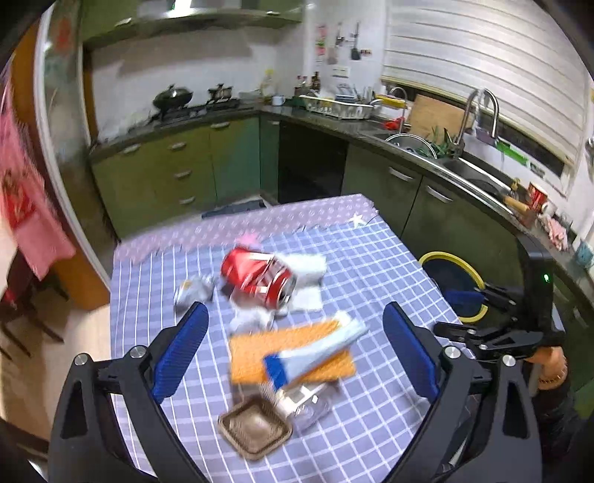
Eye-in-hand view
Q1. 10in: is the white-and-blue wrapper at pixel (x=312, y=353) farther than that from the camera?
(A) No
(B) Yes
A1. (A) No

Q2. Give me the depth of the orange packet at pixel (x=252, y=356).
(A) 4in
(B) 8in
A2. (B) 8in

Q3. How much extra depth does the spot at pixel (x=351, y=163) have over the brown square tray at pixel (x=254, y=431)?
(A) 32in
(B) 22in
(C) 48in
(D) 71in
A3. (A) 32in

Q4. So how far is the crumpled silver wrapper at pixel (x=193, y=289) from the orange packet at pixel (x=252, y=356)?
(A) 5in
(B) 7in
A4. (B) 7in

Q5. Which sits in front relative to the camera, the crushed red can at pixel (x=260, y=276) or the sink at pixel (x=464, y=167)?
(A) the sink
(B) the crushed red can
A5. (B) the crushed red can

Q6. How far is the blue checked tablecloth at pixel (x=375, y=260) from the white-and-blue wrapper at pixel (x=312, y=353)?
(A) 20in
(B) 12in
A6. (B) 12in

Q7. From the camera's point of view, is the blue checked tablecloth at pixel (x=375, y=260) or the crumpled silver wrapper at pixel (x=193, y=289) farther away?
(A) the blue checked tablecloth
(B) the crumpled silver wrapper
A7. (A) the blue checked tablecloth

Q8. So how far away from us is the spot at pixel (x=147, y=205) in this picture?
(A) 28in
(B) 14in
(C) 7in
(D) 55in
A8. (D) 55in

